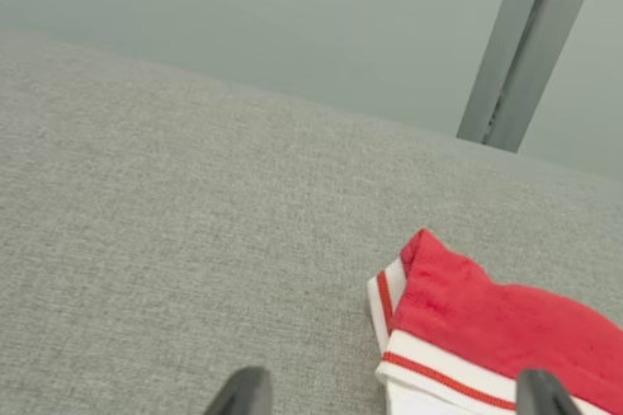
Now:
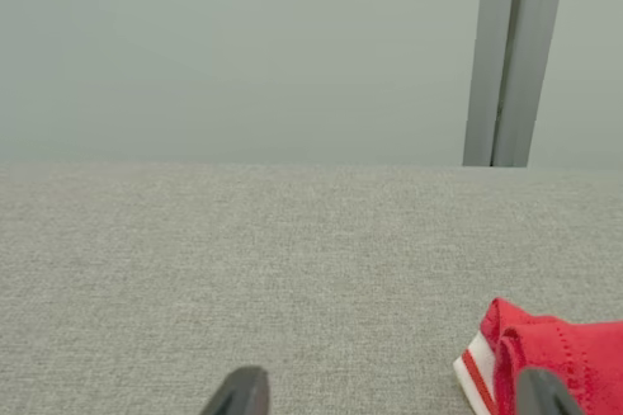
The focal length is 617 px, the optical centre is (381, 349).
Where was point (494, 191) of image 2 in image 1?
[507, 172]
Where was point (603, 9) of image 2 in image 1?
[621, 22]
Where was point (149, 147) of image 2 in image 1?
[141, 50]
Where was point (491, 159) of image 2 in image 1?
[486, 135]
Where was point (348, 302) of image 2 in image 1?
[369, 248]
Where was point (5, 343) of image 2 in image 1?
[9, 216]
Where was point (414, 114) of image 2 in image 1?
[419, 81]
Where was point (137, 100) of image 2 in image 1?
out of view
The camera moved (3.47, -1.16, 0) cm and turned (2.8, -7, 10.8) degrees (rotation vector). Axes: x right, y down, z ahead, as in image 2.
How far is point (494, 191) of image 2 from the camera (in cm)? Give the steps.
In image 1: (507, 172)
Lens distortion: small
Corrected for the turn = (507, 172) rotated by (-2.8, 7, -10.8) degrees = (551, 172)
Shift in x = 551 - 494 = 57 px
Pixels from centre = 551 - 381 = 170 px
Depth = (focal length * move right - pixels from centre * move ahead) / shift = (617 * 3.47 - 170 * 0) / 57 = (2140.99 - 0) / 57 = 2140.99 / 57 = 37.6 cm
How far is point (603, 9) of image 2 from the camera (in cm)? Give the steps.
In image 1: (621, 22)
Lens distortion: small
Corrected for the turn = (621, 22) rotated by (-2.8, 7, -10.8) degrees = (638, -2)
Shift in x = 638 - 603 = 35 px
Pixels from centre = 638 - 381 = 257 px
Depth = (focal length * move right - pixels from centre * move ahead) / shift = (617 * 3.47 - 257 * 0) / 35 = (2140.99 - 0) / 35 = 2140.99 / 35 = 61.2 cm
